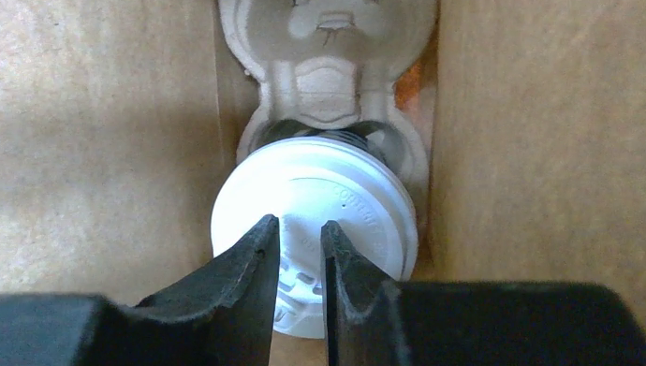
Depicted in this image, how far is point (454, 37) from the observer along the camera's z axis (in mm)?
184

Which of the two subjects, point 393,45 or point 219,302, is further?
point 393,45

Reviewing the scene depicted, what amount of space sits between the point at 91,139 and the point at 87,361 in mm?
123

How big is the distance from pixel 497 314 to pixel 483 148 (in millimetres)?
128

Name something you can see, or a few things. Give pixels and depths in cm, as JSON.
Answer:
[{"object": "cardboard carrier", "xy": [330, 38], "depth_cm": 20.4}]

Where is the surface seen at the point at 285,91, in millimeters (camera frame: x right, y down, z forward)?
(-20, -48, 211)

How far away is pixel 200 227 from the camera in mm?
202

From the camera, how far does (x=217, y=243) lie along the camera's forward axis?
0.174m

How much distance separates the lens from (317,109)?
212 millimetres

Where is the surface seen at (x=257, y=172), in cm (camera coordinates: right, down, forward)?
(-2.6, -0.4, 16.1)

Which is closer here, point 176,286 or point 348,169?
point 176,286

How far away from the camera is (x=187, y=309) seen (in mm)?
66

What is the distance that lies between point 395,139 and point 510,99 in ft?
0.316

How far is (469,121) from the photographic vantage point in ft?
0.541

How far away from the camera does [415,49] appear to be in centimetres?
20.5

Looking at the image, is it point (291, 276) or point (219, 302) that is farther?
point (291, 276)

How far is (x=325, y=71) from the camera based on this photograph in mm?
207

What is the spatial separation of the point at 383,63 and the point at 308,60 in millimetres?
39
